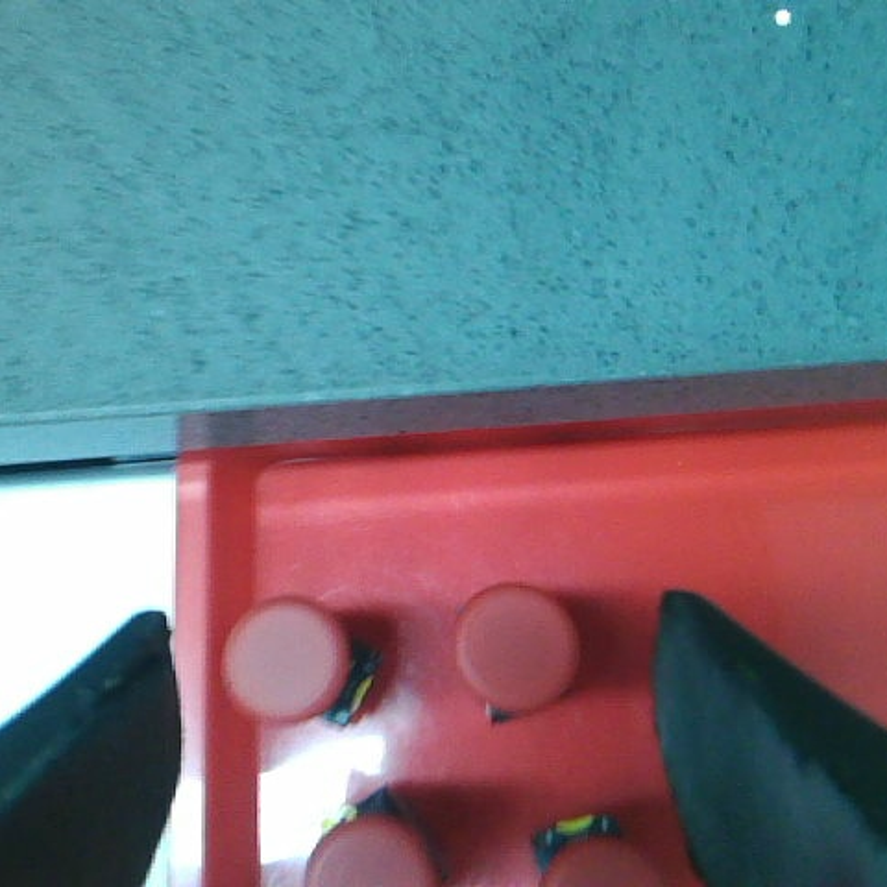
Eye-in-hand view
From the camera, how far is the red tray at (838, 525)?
34.1cm
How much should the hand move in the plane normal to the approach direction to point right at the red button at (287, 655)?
left by 3.9cm, then down by 8.8cm
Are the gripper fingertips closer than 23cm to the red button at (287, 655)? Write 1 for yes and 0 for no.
1
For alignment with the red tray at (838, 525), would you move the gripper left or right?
right
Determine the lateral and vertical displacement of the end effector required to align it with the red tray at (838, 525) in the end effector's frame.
right by 15.6cm, then down by 8.5cm
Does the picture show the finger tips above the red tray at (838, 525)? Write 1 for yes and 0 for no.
0
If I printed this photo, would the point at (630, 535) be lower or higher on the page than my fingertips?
higher
